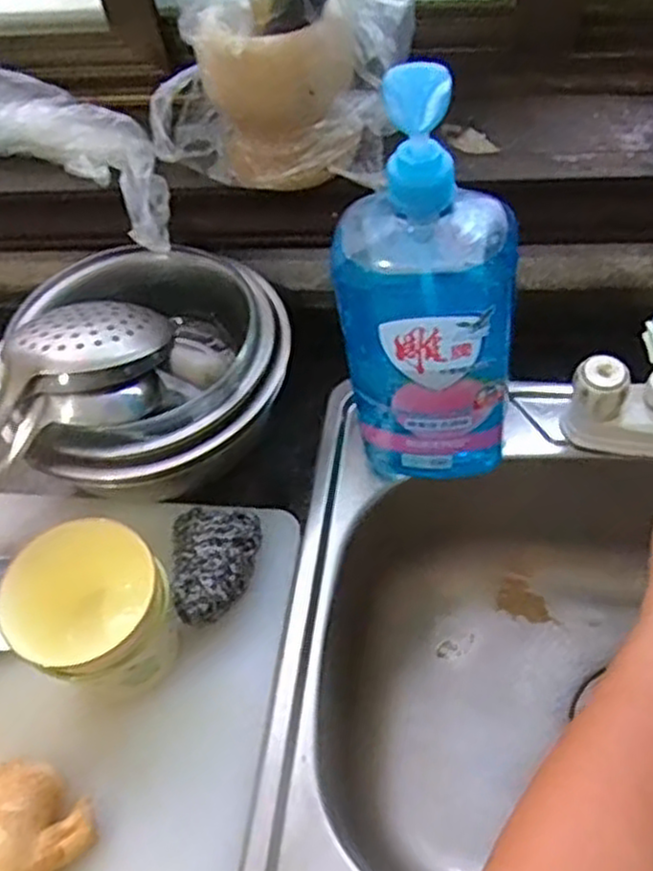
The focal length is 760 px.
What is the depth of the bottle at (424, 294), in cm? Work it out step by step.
Opposite edges: (424, 62), (424, 478)
True size ≈ 26.0 cm
Apparent size = 478 − 62 = 416 px
Depth = focal length × true size ÷ apparent size = 760 × 26.0 ÷ 416 = 47.5 cm
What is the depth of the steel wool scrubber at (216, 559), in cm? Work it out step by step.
Opposite edges: (201, 506), (201, 626)
True size ≈ 8.0 cm
Apparent size = 626 − 506 = 120 px
Depth = focal length × true size ÷ apparent size = 760 × 8.0 ÷ 120 = 50.7 cm
